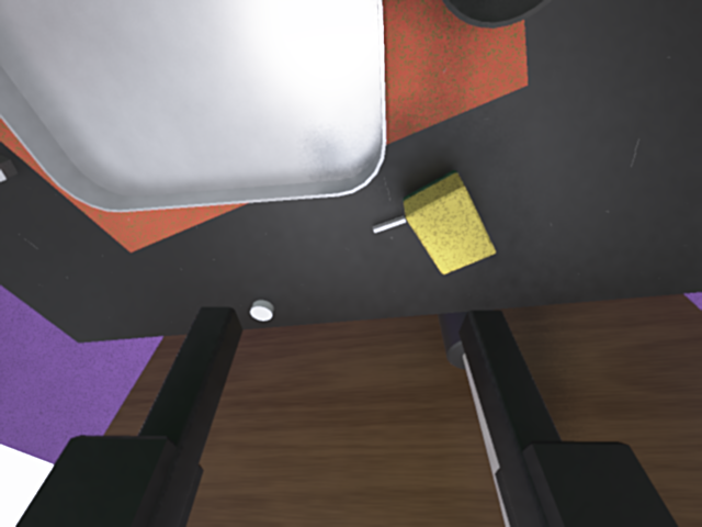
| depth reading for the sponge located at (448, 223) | 27.7 cm |
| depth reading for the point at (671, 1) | 19.9 cm |
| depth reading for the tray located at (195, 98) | 24.7 cm |
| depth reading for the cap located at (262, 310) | 41.2 cm |
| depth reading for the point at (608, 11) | 20.4 cm |
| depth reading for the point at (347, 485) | 42.0 cm |
